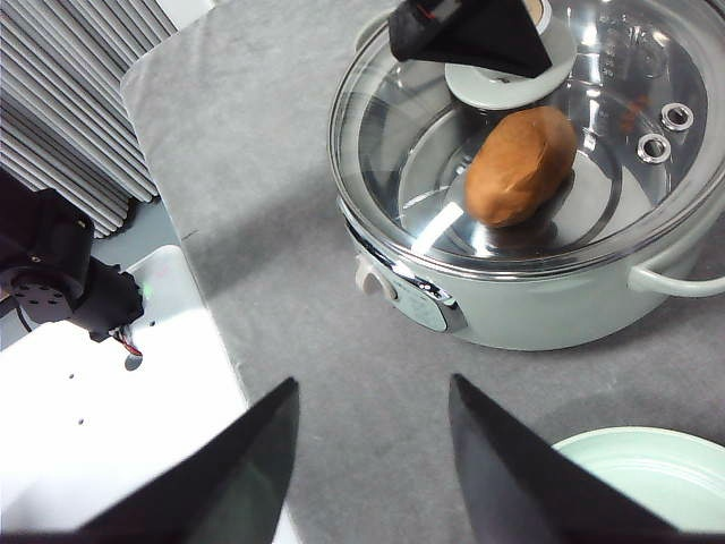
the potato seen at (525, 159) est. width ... 5.9 cm
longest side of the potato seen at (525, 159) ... 9.1 cm
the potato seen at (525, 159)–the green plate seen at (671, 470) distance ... 21.1 cm
